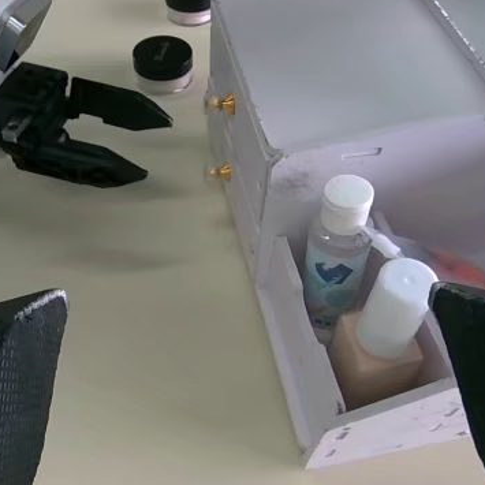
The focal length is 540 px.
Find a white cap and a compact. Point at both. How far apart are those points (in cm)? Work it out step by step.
White cap: at (395, 309), depth ≈ 21.9 cm
Compact: at (161, 56), depth ≈ 45.8 cm
Difference in the image plane ≈ 22.5 cm
Depth difference = 45.8 - 21.9 = 23.9 cm
Straight-line distance = sqrt(difference in the image plane^2 + depth difference^2) = sqrt(22.5^2 + 23.9^2) = 32.8 cm
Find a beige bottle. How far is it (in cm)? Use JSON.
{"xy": [377, 357], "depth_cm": 24.1}
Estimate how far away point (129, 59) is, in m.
0.500
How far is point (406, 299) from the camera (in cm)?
21.3
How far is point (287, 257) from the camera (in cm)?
28.6
